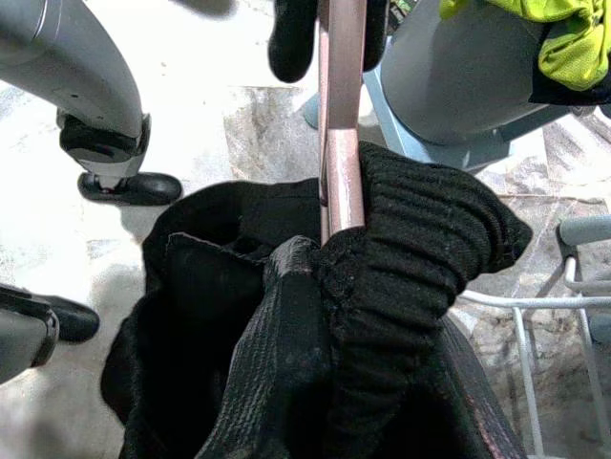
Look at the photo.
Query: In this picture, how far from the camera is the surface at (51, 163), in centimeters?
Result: Around 72 centimeters
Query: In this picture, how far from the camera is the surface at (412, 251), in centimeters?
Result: Around 6 centimeters
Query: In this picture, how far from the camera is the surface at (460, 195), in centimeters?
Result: Around 7 centimeters
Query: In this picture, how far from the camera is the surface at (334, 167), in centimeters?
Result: Around 8 centimeters
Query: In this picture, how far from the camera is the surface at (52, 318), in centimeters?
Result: Around 46 centimeters
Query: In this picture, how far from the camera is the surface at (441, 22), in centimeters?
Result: Around 54 centimeters
